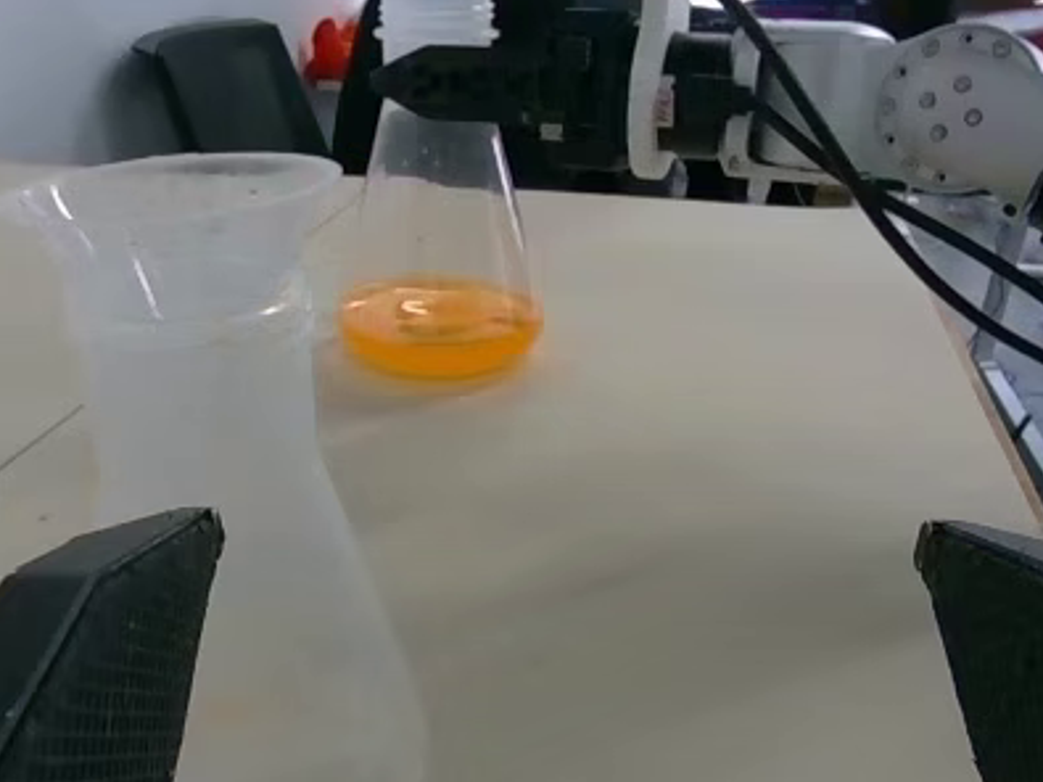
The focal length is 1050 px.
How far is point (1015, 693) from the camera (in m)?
0.084
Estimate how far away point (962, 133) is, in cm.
33.5
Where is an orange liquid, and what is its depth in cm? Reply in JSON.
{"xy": [452, 328], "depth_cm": 43.2}
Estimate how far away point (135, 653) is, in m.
0.078
